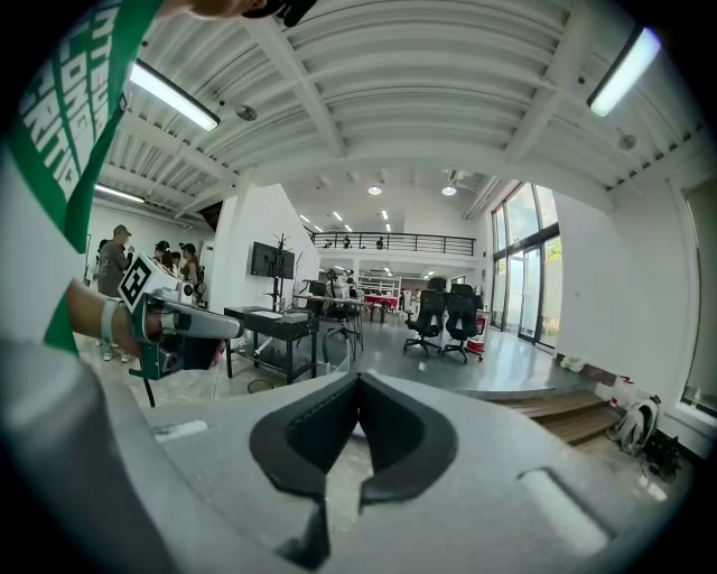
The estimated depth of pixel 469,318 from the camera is 216.7 cm.
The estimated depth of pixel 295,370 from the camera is 151.3 cm.
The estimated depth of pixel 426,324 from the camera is 243.3 cm.
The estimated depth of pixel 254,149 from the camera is 165.5 cm.
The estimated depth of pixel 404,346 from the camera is 264.4 cm.
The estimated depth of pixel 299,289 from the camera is 478.9 cm.
